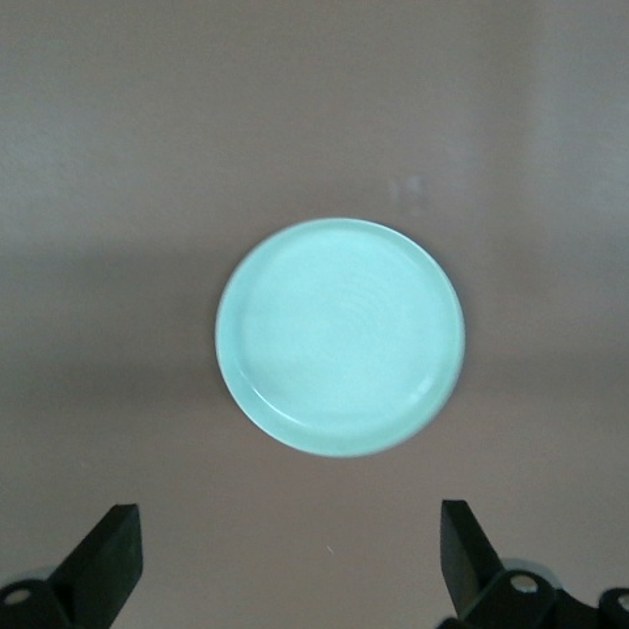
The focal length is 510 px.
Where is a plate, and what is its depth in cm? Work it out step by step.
Location: (340, 320)
Opposite edges: (215, 336), (463, 336)
Size in pixels = 463 - 215 = 248 px
Actual size ≈ 19.1 cm
Depth = focal length · actual size / size in pixels = 510 · 19.1 / 248 = 39.3 cm
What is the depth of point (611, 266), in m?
0.387
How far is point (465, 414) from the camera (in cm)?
41.4
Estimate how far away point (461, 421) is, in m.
0.415
